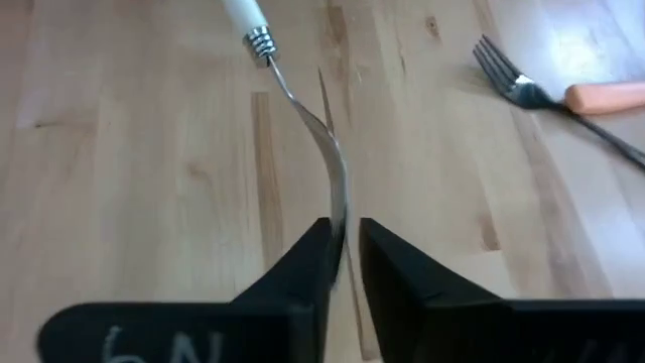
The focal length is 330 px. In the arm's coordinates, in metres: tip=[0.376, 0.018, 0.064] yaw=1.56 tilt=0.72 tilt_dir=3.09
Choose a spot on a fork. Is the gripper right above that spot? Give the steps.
Fork: pixel (518, 89)
Going straight down, the gripper lands at: (336, 262)
Gap right in the picture ~ 0.121 m
Gap up in the picture ~ 0.110 m
Picture right, in the arm's axes = (cos(yaw), sin(yaw)) = (cos(1.56), sin(1.56)) = (0.011, 1.000)
Picture up, in the arm's axes = (-sin(yaw), cos(yaw)) = (-1.000, 0.011)
Move = gap right * picture right + gap up * picture up = 0.121 * (0.011, 1.000) + 0.110 * (-1.000, 0.011) = (-0.109, 0.122) m
Target = tip + move = (0.376, 0.018) + (-0.109, 0.122) = (0.267, 0.140) m
Distance to move = sqrt((-0.109)**2 + 0.122**2) = 0.164 m
Lined up (within 0.02 m)? 0.164 >= 0.02, so no
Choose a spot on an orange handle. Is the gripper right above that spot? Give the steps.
Orange handle: pixel (612, 97)
Going straight down, the gripper lands at: (336, 262)
Gap right in the picture ~ 0.178 m
Gap up in the picture ~ 0.103 m
Picture right, in the arm's axes = (cos(yaw), sin(yaw)) = (cos(1.56), sin(1.56)) = (0.011, 1.000)
Picture up, in the arm's axes = (-sin(yaw), cos(yaw)) = (-1.000, 0.011)
Move = gap right * picture right + gap up * picture up = 0.178 * (0.011, 1.000) + 0.103 * (-1.000, 0.011) = (-0.101, 0.179) m
Target = tip + move = (0.376, 0.018) + (-0.101, 0.179) = (0.275, 0.197) m
Distance to move = sqrt((-0.101)**2 + 0.179**2) = 0.206 m
Lined up (within 0.02 m)? 0.206 >= 0.02, so no
